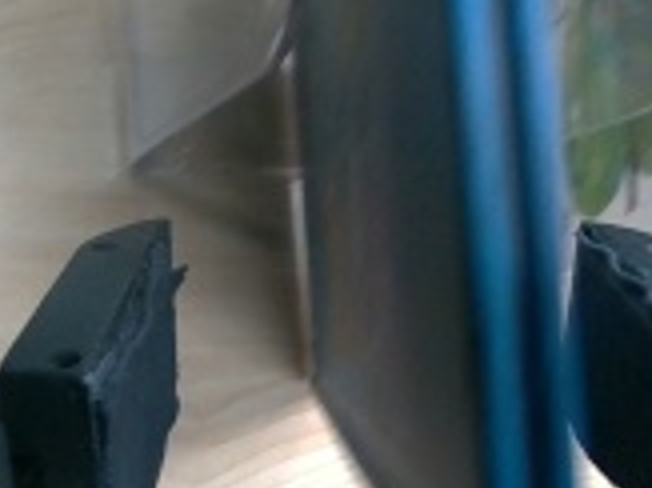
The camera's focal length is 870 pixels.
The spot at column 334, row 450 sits 13.9 in from the camera.
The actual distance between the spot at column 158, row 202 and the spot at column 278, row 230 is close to 2.0 in.
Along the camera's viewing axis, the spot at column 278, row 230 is 14.0 in out.
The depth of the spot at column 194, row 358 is 13.1 in.
